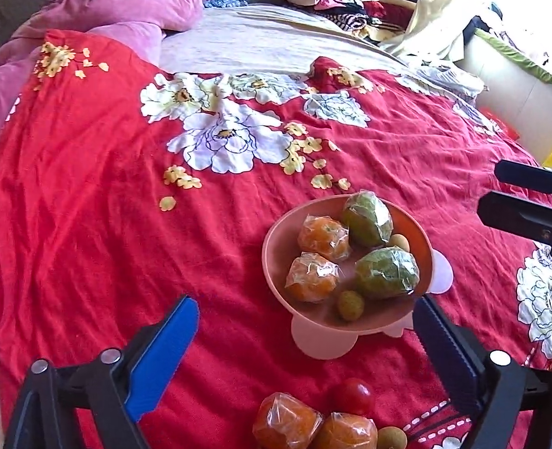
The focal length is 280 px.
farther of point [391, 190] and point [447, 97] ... point [447, 97]
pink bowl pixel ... [276, 247]
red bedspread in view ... true
